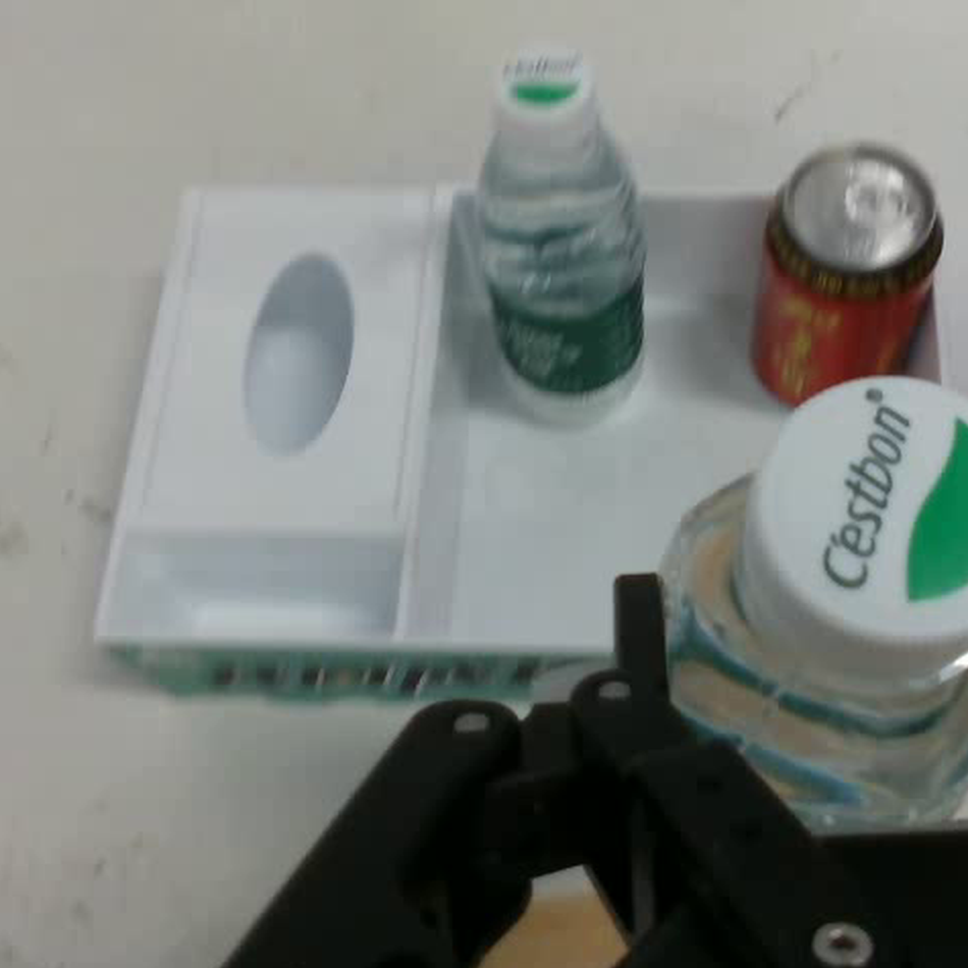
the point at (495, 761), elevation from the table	34.2 cm
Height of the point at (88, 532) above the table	0.0 cm
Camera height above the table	47.6 cm
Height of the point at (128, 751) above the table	0.0 cm
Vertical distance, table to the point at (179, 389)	7.7 cm
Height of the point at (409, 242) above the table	7.7 cm
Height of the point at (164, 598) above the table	4.0 cm
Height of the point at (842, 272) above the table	11.0 cm
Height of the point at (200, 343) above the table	7.7 cm
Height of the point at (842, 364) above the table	5.7 cm
